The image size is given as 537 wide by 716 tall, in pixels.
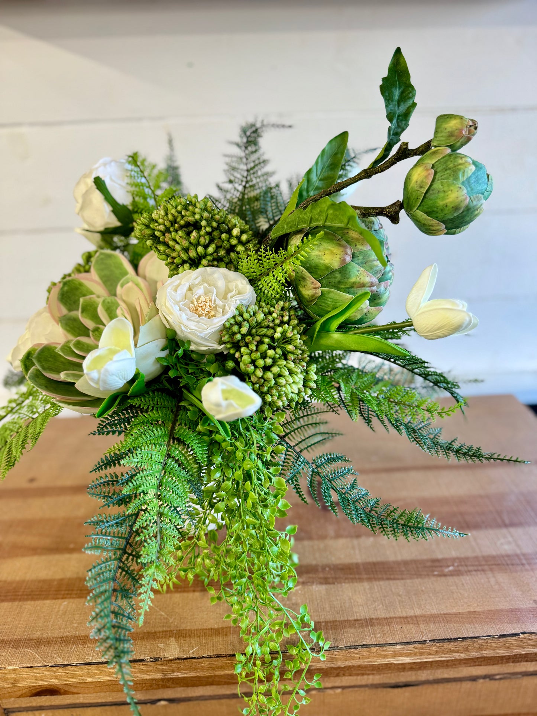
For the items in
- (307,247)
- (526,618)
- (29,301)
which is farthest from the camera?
(29,301)

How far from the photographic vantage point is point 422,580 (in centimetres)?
57

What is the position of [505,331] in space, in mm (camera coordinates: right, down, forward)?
(597, -66, 1173)

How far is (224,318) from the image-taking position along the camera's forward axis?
0.42 meters

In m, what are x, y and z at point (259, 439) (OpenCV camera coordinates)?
(-0.01, 0.08, 0.44)

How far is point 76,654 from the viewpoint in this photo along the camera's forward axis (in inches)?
19.1

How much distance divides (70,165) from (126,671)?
93 cm

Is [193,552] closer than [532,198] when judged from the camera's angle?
Yes

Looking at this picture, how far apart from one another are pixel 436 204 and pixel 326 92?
67 centimetres

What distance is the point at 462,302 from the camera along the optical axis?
42cm

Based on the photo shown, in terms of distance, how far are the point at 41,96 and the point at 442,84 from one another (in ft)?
2.64

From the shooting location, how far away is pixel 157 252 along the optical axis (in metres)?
0.47

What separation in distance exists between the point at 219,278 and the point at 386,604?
41cm

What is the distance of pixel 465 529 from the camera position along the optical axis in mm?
646

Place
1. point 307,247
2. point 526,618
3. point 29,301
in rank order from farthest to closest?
1. point 29,301
2. point 526,618
3. point 307,247

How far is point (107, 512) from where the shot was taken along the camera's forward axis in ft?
2.27

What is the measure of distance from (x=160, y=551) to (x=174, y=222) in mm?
304

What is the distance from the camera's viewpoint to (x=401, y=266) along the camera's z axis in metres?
1.08

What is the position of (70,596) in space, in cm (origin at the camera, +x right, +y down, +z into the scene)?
(-24, 29, 56)

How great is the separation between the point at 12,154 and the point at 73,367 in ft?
2.49

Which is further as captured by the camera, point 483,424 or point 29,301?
point 29,301

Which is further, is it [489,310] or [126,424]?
[489,310]

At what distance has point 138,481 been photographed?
389 mm
